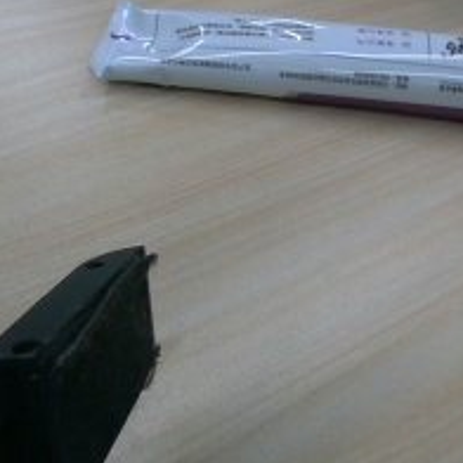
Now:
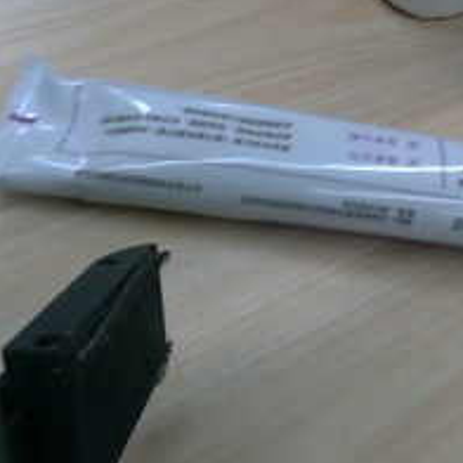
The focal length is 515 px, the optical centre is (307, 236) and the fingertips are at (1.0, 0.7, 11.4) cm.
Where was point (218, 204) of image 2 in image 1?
[263, 80]
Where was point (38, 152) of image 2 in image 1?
[134, 51]
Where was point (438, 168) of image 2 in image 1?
[425, 48]
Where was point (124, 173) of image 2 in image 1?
[194, 59]
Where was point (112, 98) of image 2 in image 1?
[182, 17]
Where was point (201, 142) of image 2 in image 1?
[249, 38]
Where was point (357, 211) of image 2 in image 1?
[365, 79]
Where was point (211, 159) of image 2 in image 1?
[256, 49]
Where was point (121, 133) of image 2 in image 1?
[191, 36]
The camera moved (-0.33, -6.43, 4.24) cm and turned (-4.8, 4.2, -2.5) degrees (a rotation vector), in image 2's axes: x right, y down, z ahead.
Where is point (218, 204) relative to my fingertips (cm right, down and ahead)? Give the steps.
In image 1: (263, 80)
Lens distortion: small
With the camera's turn undone = (263, 80) rotated by (4.8, -4.2, 2.5) degrees = (231, 27)
Disparity in y = 27 - 204 = -177 px
Pixels from centre = 27 - 236 = -209 px
Depth = (focal length × move down - pixels from centre × move ahead) / disparity = (515 × (-6.43) - (-209) × 4.24) / (-177) = (-3311.45 - (-886.16)) / (-177) = -2425.29 / (-177) = 13.7 cm
Right of the camera = (x - centre x) × depth / focal length = (218 - 307) × 13.7 / 515 = -2.4 cm
Down from the camera = (y - centre y) × depth / focal length = (204 - 236) × 13.7 / 515 = -0.9 cm
From the fingertips = (right, down, depth) - fingertips = (-2.4, -0.9, 13.7) - (1.0, 0.7, 11.4) = (-3.4, -1.6, 2.3) cm
Between the fingers? no
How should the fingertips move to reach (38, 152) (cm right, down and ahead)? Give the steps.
In image 1: (134, 51)
Lens distortion: small
With the camera's turn undone = (134, 51) rotated by (4.8, -4.2, 2.5) degrees = (94, -14)
Disparity in y = -14 - 152 = -166 px
Pixels from centre = -14 - 236 = -250 px
Depth = (focal length × move down - pixels from centre × move ahead) / disparity = (515 × (-6.43) - (-250) × 4.24) / (-166) = (-3311.45 - (-1060)) / (-166) = -2251.45 / (-166) = 13.6 cm
Right of the camera = (x - centre x) × depth / focal length = (38 - 307) × 13.6 / 515 = -7.1 cm
Down from the camera = (y - centre y) × depth / focal length = (152 - 236) × 13.6 / 515 = -2.2 cm
From the fingertips = (right, down, depth) - fingertips = (-7.1, -2.2, 13.6) - (1.0, 0.7, 11.4) = (-8.1, -2.9, 2.2) cm
Between the fingers? no
